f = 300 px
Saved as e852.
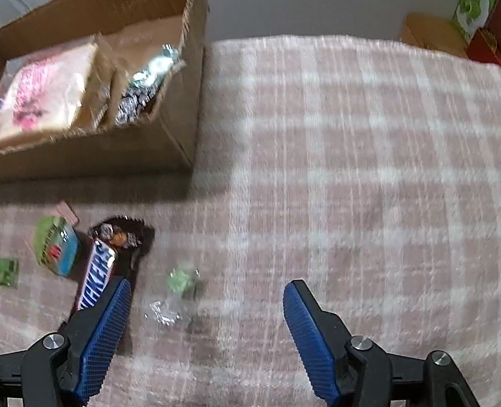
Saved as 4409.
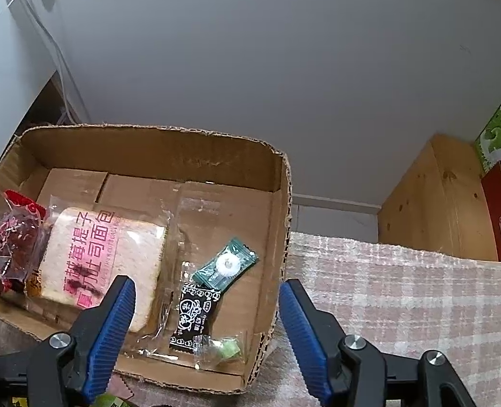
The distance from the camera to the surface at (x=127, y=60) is 570 mm.
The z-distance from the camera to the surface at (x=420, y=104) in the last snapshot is 575 mm.
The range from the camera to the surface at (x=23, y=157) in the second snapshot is 230 mm.
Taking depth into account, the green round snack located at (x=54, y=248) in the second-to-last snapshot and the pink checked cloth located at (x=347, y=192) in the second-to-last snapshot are 185 mm apart.
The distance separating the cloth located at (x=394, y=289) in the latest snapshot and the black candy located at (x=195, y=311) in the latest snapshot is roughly 166 mm.
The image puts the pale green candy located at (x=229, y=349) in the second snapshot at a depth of 188 mm.
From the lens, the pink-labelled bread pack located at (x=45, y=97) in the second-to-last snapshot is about 169 mm away.
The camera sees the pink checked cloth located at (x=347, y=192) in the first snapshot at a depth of 172 mm.
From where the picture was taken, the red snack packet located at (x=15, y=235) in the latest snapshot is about 174 mm away.
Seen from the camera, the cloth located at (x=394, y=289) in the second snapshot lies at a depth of 225 mm.
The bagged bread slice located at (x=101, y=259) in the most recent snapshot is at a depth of 186 mm.
